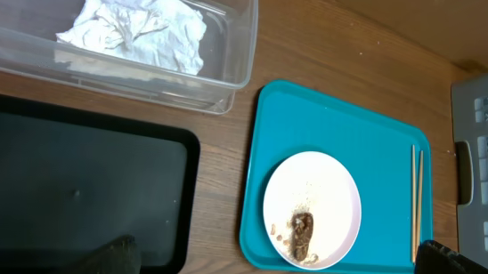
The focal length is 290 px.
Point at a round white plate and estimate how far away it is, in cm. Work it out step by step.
Position in the image: (310, 182)
Edge pixels: (312, 151), (312, 269)
Apparent span = 269 - 151 = 118 px
True span ≈ 18.6 cm
Depth = focal length · true span / apparent span = 290 · 18.6 / 118 = 45.7 cm
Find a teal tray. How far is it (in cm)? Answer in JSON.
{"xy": [306, 121], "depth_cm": 51.3}
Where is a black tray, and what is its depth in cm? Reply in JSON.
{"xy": [94, 171], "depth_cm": 35.6}
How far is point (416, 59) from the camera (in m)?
0.697
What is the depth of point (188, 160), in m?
0.406
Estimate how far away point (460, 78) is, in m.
0.770
